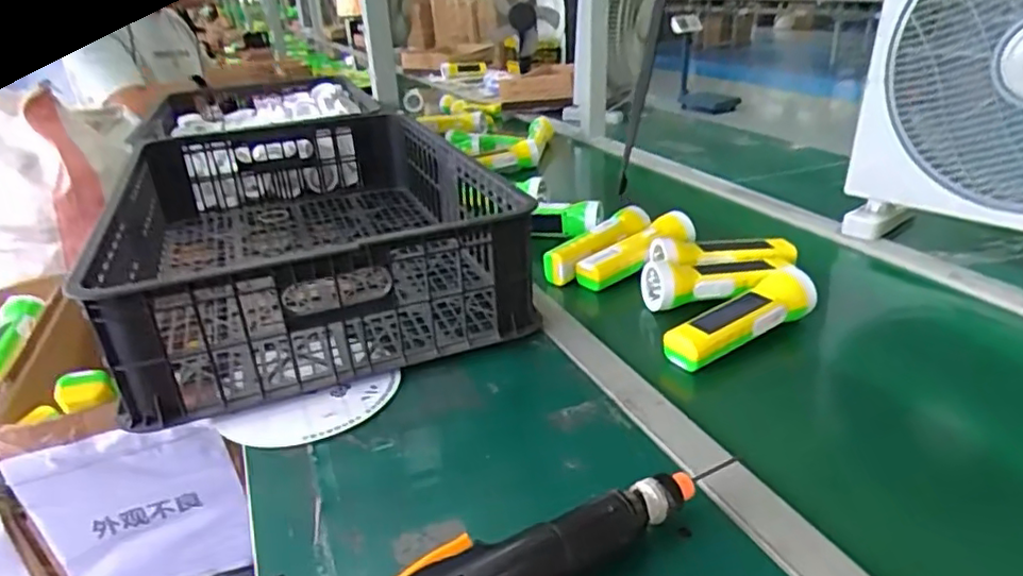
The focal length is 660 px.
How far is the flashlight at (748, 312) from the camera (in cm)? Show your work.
Edge pixels: (664, 355), (812, 281)
Real size ≈ 16.4 cm
Size in pixels = √((812 − 664)² + (355 − 281)²) = 165 px
Distance from the camera = focal length × real size ÷ size in pixels = 660 × 16.4 ÷ 165 = 65.6 cm
